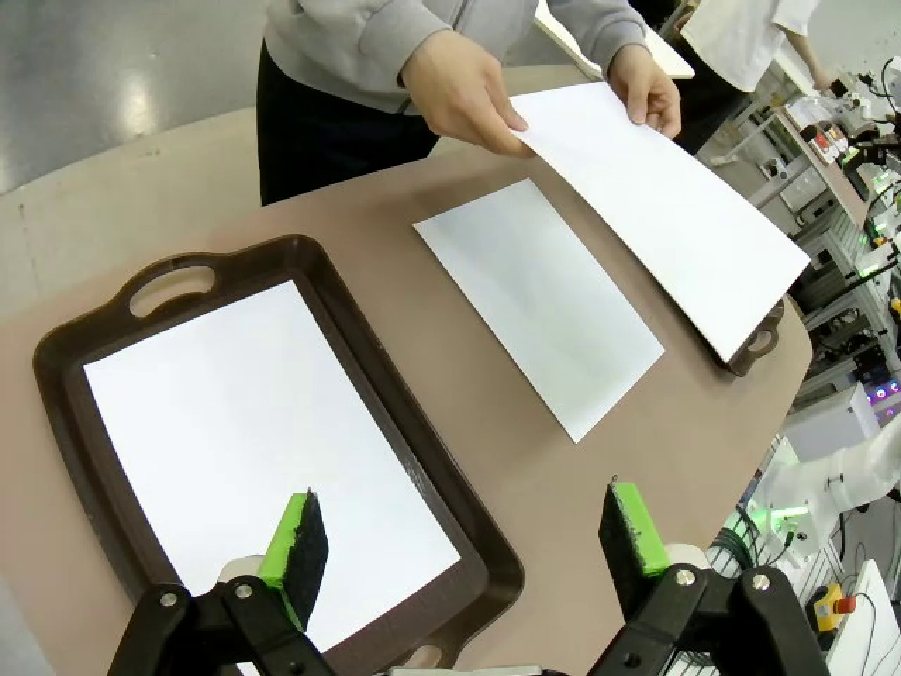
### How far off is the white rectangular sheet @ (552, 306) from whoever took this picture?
22.9 in.

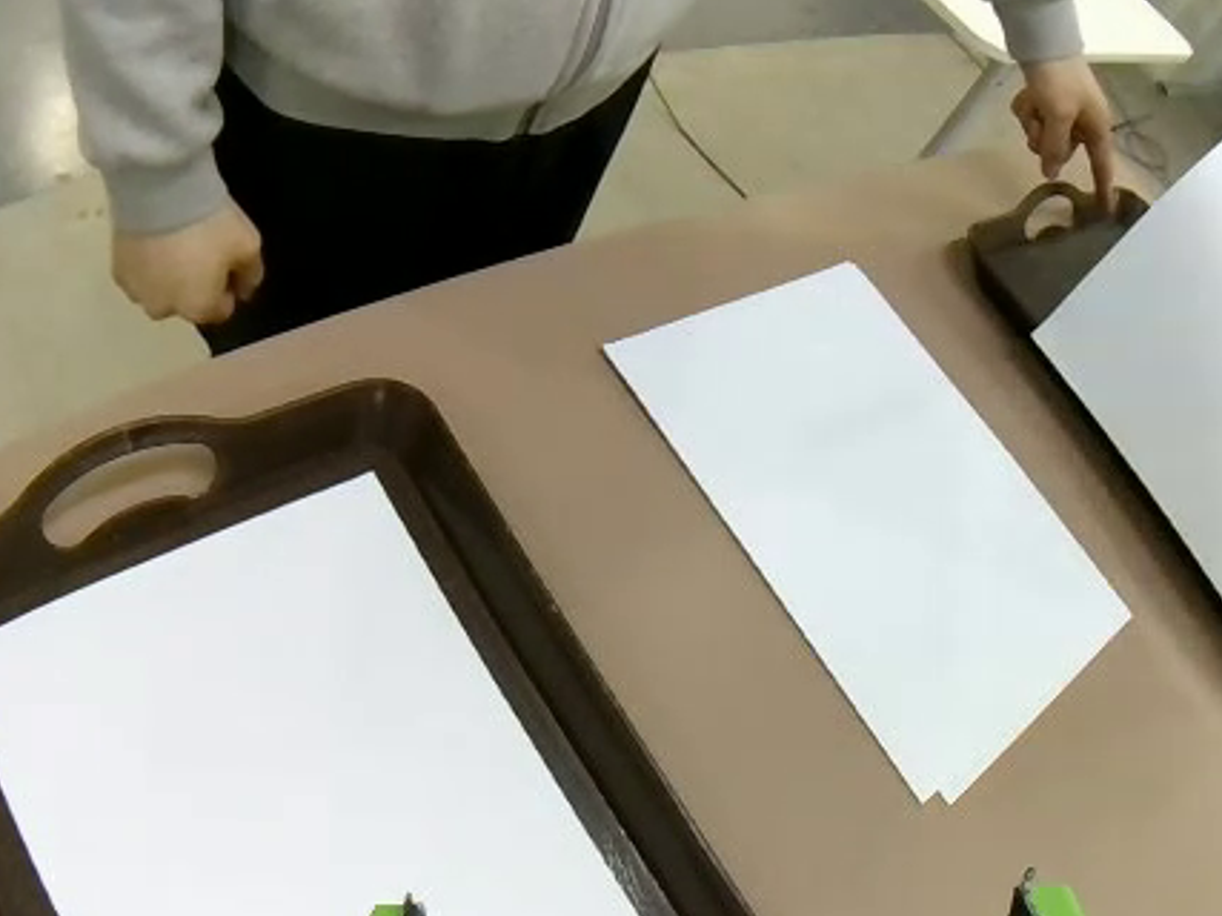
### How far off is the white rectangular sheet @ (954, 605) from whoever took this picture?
22.5 in.

